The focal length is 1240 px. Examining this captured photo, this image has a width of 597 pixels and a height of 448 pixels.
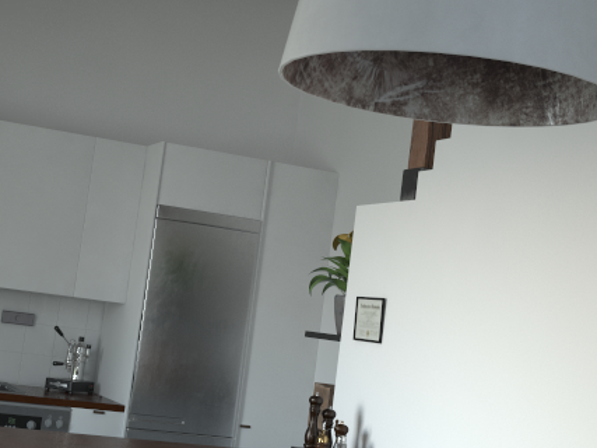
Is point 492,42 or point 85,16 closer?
point 492,42

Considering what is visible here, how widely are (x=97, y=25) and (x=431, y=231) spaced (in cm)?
342

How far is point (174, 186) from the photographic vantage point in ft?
22.3

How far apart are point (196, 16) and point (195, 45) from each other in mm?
185

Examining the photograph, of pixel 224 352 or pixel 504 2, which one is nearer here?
pixel 504 2

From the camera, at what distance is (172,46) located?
762cm

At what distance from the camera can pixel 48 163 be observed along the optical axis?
22.4 ft

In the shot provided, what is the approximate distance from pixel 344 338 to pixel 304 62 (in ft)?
9.10

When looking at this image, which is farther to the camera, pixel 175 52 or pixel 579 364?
pixel 175 52

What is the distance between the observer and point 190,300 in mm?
6806

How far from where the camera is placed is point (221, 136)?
25.4ft

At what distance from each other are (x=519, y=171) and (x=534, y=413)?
2.71ft

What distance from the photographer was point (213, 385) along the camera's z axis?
6840 millimetres

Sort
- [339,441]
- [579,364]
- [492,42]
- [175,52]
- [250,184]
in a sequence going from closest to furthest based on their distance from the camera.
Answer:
[492,42]
[579,364]
[339,441]
[250,184]
[175,52]

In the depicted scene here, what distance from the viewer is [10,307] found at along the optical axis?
283 inches

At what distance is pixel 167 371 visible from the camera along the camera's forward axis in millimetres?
6739

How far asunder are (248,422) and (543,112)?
4466 millimetres

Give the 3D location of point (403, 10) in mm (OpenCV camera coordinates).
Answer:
(188, -384, 2230)

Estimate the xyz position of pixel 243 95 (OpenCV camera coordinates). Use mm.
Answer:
(-345, -807, 7795)

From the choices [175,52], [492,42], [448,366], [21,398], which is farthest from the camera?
[175,52]

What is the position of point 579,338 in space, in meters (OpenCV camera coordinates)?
(0.85, 0.34, 3.80)

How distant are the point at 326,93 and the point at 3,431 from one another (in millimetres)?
2468

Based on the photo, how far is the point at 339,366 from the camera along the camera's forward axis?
5326 mm
